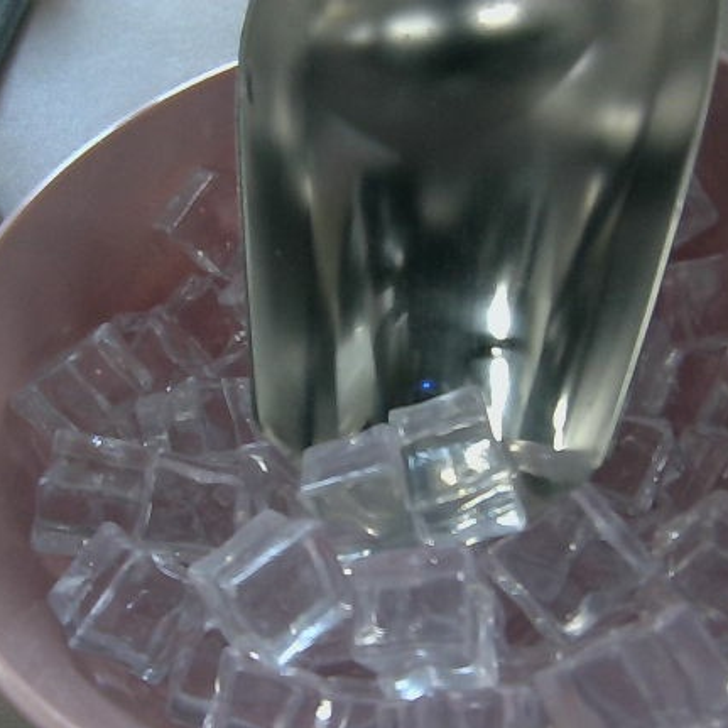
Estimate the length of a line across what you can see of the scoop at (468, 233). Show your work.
Physical size ≈ 9.0 cm
Opposite edges: (244, 233), (674, 233)
Size in pixels = 674 - 244 = 430 px
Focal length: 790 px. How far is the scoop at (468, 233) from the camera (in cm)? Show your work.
Depth = focal length · physical size / size in pixels = 790 · 9.0 / 430 = 16.5 cm
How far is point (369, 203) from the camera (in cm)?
16.6
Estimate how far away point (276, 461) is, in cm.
18.3
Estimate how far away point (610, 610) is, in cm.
14.6
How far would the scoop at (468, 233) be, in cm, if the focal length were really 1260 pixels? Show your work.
Depth = focal length · physical size / size in pixels = 1260 · 9.0 / 430 = 26.4 cm
